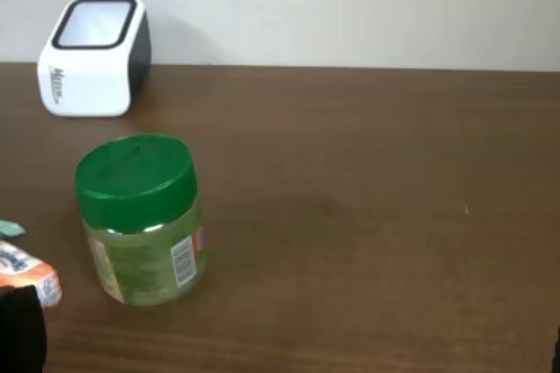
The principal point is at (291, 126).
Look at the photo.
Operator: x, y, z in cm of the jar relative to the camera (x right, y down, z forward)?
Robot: [-8.5, 2.7, 28.9]
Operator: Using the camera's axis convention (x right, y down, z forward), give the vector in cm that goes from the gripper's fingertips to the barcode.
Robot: [-6.2, 3.7, 20.9]
